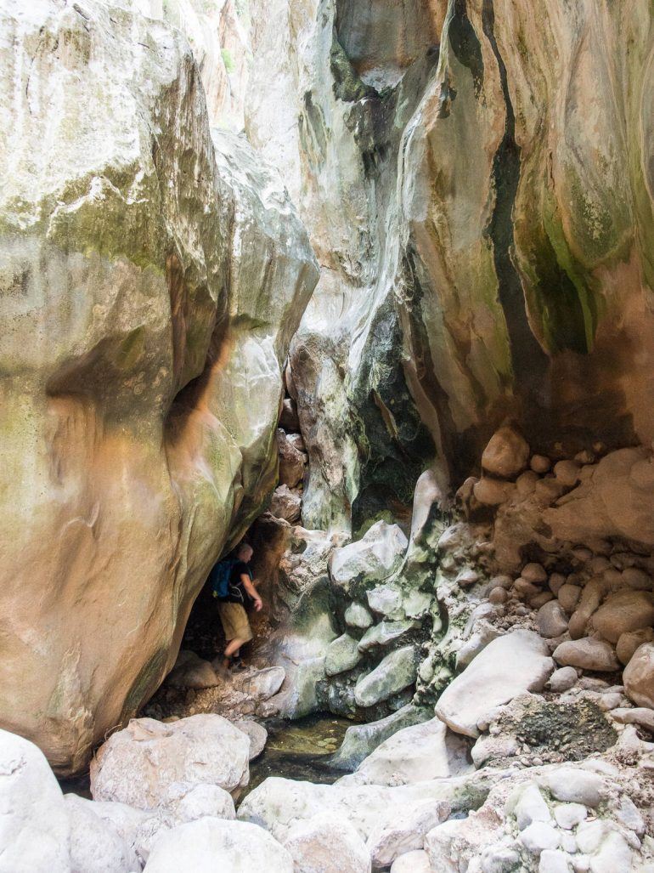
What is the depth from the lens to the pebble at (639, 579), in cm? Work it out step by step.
Edges: (621, 578), (652, 580)
True size parallel to the image plane: about 18.5 cm
Size in the image = sqrt((652 - 621)^2 + (580 - 578)^2) = 31 px
Focal length: about 600 px
Distance = focal length * true size / size in the image = 600 * 18.5 / 31 = 358.1 cm
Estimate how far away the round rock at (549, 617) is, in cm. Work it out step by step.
Edges: (551, 600), (551, 638)
True size parallel to the image plane: about 24.8 cm
Size in the image = 638 - 600 = 38 px
Distance = focal length * true size / size in the image = 600 * 24.8 / 38 = 391.6 cm
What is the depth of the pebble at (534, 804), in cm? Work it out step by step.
Edges: (531, 785), (542, 822)
True size parallel to the image plane: about 15.2 cm
Size in the image = sqrt((542 - 531)^2 + (822 - 785)^2) = 39 px
Distance = focal length * true size / size in the image = 600 * 15.2 / 39 = 233.8 cm
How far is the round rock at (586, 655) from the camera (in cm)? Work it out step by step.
Edges: (551, 656), (620, 666)
True size parallel to the image plane: about 38.1 cm
Size in the image = sqrt((620 - 551)^2 + (666 - 656)^2) = 70 px
Distance = focal length * true size / size in the image = 600 * 38.1 / 70 = 326.6 cm
